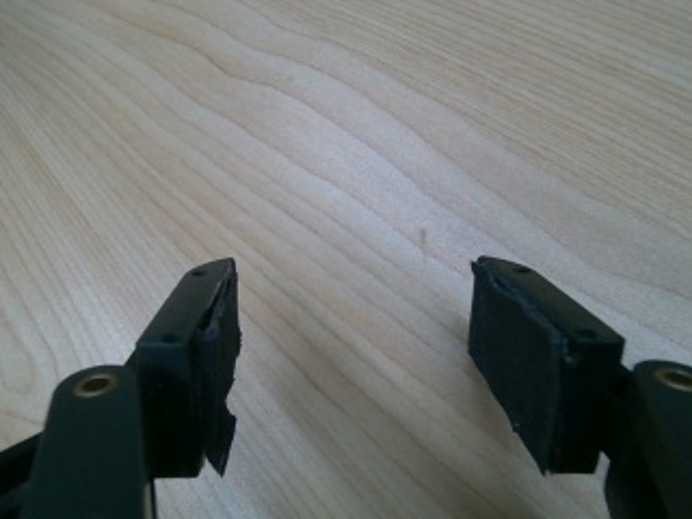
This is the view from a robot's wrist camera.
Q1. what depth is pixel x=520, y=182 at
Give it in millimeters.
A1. around 131 millimeters

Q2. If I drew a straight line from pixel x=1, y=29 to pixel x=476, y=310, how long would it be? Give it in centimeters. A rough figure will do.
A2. around 23 centimeters

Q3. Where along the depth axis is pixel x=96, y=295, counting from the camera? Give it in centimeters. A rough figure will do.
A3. around 13 centimeters

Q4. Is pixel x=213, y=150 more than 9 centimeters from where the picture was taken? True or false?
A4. true

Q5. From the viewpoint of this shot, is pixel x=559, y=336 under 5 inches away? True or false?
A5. true

